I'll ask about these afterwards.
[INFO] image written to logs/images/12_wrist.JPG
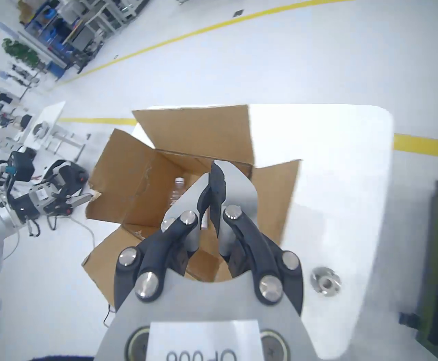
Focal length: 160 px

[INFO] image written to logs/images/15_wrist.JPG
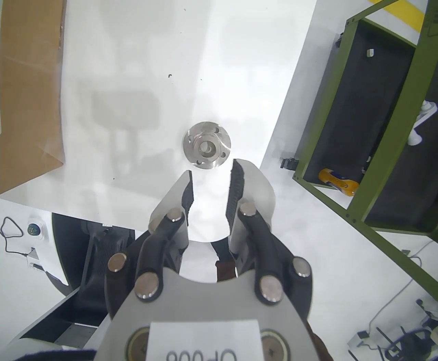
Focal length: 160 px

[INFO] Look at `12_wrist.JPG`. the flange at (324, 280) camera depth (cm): 31.9
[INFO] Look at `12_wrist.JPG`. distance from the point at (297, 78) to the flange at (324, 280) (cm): 139.3
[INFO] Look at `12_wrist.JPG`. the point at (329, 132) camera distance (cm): 42.1
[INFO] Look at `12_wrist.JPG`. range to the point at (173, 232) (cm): 8.0
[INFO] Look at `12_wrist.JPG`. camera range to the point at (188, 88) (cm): 178.0
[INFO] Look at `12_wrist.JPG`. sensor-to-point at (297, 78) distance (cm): 121.7
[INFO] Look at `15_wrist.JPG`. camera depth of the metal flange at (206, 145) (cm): 18.2
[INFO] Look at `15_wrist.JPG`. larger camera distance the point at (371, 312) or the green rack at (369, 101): point at (371, 312)
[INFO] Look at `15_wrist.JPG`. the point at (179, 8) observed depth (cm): 15.0
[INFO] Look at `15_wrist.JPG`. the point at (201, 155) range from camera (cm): 18.1
